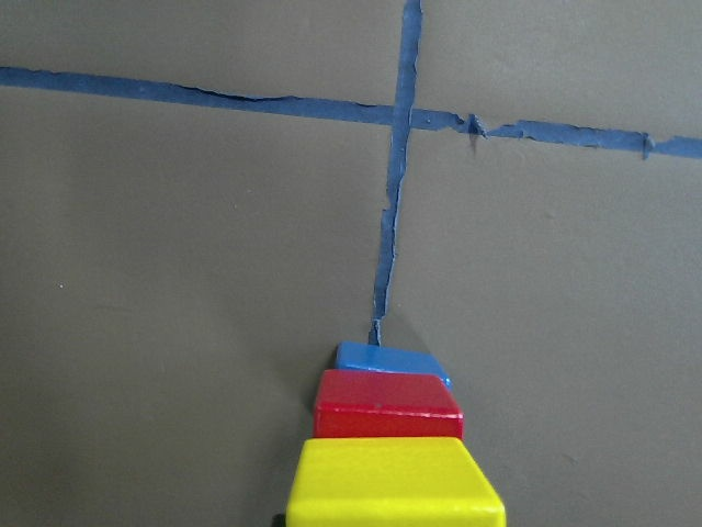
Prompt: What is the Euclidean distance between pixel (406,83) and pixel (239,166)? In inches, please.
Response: Best guess: 3.8 inches.

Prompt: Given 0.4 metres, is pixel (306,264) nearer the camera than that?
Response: yes

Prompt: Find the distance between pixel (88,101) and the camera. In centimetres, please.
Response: Approximately 26.6 centimetres.

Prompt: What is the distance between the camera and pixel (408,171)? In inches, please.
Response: About 10.4 inches from the camera.

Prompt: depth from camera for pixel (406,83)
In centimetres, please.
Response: Close to 26.2 centimetres.

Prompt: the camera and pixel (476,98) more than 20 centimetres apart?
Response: yes

